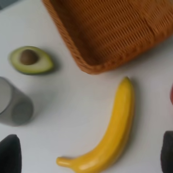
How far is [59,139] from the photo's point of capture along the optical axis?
41.7 cm

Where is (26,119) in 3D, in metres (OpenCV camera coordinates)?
(-0.114, 0.063, 0.417)

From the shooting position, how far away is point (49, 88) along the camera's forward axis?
46.8cm

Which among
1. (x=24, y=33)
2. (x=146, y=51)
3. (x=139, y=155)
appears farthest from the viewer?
(x=24, y=33)

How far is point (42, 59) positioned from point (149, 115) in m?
0.240

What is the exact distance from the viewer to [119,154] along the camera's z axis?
0.364m

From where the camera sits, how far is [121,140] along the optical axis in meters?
0.363

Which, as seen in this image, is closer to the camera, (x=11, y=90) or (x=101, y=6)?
(x=11, y=90)

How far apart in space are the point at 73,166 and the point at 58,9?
310 mm

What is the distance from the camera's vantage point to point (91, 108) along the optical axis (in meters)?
0.429

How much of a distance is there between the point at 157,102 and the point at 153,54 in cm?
10.6

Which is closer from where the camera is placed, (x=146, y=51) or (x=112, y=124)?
(x=112, y=124)

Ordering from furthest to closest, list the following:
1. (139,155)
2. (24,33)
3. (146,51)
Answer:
(24,33) → (146,51) → (139,155)

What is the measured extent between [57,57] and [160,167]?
0.304 meters

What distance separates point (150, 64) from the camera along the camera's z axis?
1.455ft

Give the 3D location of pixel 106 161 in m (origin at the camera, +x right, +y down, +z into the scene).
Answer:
(0.032, 0.119, 0.354)

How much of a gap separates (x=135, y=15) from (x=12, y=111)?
330 mm

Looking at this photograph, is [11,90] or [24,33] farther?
[24,33]

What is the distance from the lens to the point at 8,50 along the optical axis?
21.17 inches

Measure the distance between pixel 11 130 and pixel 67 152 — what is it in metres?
0.128

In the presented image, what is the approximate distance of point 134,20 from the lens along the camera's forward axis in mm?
484

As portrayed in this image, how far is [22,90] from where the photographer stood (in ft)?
1.572

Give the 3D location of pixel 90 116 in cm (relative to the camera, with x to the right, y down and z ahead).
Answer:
(0.7, 5.8, 42.3)
